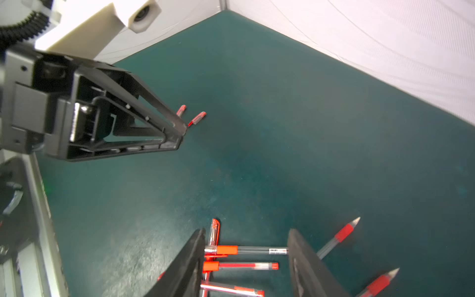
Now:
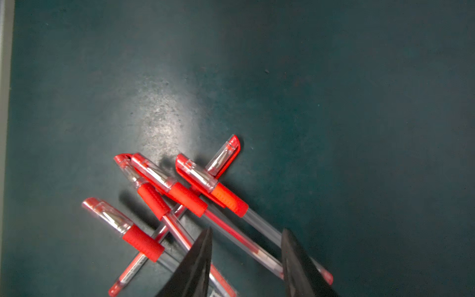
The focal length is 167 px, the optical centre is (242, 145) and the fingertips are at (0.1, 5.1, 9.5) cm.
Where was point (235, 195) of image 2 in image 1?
[228, 245]
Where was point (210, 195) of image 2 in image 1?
[216, 255]
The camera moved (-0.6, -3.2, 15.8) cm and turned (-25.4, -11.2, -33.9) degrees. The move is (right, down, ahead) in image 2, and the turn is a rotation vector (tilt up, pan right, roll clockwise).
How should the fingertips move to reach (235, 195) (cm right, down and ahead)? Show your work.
In image 1: (228, 245)
Lens distortion: small, but non-square pixels can throw off triangulation
Depth ≈ 13.6 cm
Right of the camera ≈ -0.5 cm
Down from the camera ≈ 3.8 cm
From the fingertips = (right, down, depth) − fingertips = (-0.5, 3.8, 13.6) − (0.1, 5.1, 9.5) = (-0.6, -1.3, 4.1) cm
Between the fingers? no
